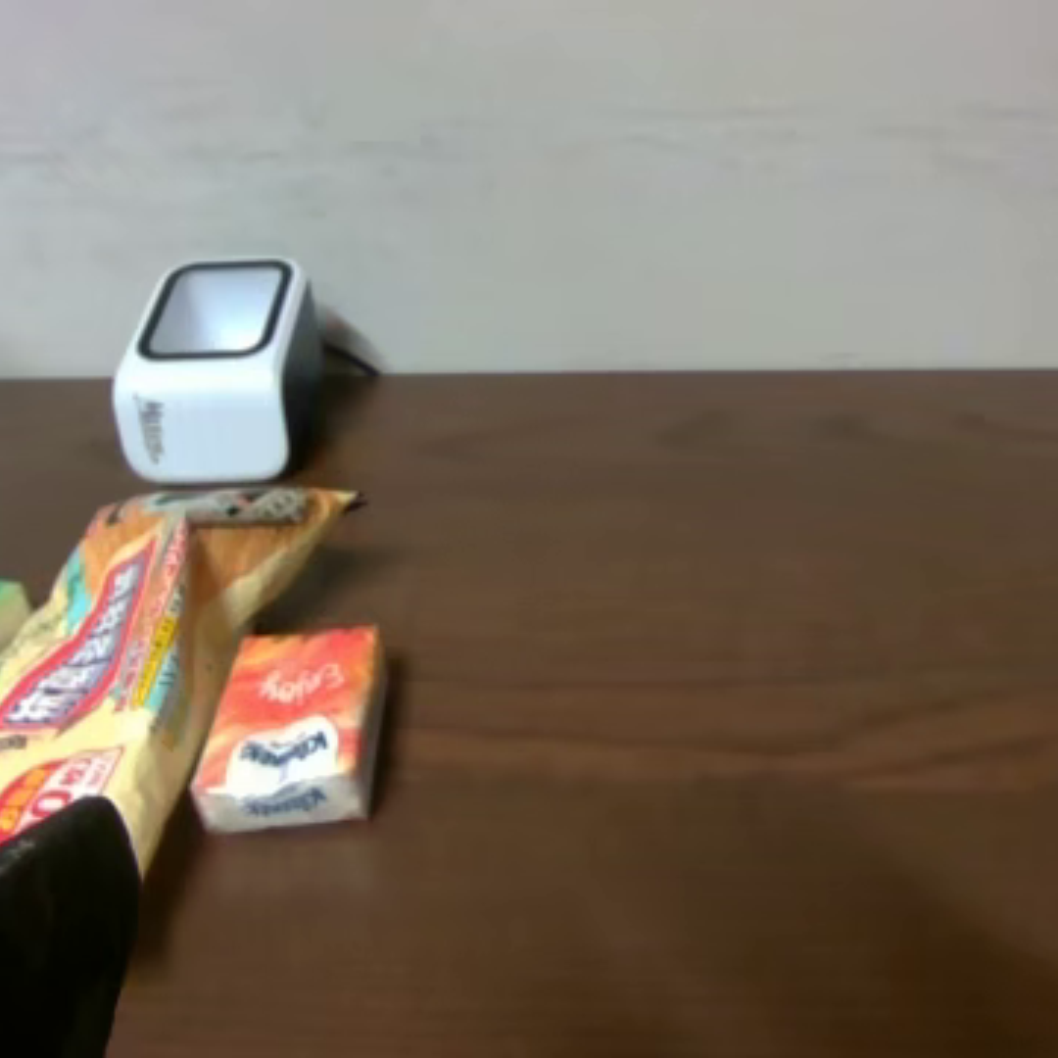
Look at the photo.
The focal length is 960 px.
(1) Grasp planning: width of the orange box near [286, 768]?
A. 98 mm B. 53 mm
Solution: B. 53 mm
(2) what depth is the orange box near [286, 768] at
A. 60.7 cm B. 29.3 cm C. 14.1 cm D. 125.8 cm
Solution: B. 29.3 cm
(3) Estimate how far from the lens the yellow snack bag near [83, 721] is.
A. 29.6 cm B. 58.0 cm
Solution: A. 29.6 cm
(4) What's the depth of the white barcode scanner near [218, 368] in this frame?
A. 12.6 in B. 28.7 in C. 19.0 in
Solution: C. 19.0 in
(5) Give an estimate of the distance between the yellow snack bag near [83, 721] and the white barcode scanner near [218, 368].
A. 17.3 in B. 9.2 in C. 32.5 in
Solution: B. 9.2 in
